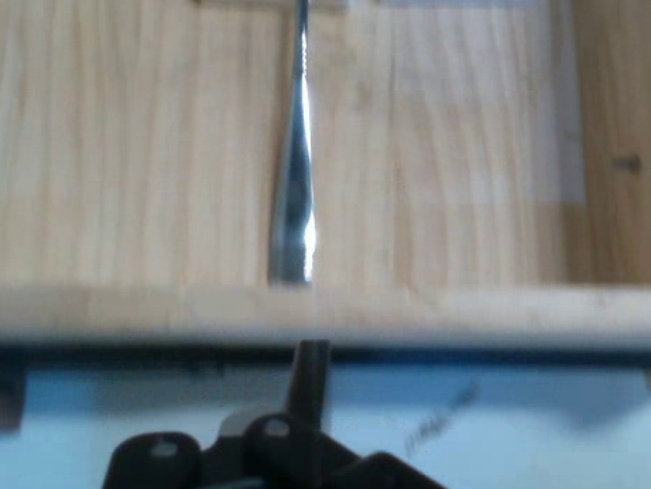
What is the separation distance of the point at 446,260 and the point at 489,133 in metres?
0.068

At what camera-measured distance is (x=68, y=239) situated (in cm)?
39.0

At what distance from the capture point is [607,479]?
39.6cm

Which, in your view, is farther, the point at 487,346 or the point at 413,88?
the point at 413,88

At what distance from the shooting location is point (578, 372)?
0.410 metres

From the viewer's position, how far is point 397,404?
405 millimetres

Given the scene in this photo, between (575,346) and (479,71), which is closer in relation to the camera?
(575,346)

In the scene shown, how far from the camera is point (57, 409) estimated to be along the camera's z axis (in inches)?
15.84

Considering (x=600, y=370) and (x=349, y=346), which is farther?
(x=600, y=370)

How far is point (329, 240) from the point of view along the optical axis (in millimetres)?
392

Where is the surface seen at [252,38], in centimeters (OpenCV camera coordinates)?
(-3.6, -10.1, 41.8)

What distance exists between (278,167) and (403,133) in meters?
0.062

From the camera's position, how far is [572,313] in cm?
29.2

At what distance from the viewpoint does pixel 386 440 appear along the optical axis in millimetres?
400

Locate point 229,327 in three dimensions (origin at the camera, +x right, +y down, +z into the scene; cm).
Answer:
(-3.2, 2.8, 29.2)

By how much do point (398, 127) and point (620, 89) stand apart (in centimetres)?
10.2

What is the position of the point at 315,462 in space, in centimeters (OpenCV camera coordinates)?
(-0.1, 3.1, 12.1)

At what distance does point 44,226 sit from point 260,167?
0.329 feet

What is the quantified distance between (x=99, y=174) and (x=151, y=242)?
41mm

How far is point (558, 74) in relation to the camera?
0.417 metres

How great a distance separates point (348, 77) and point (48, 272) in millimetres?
165
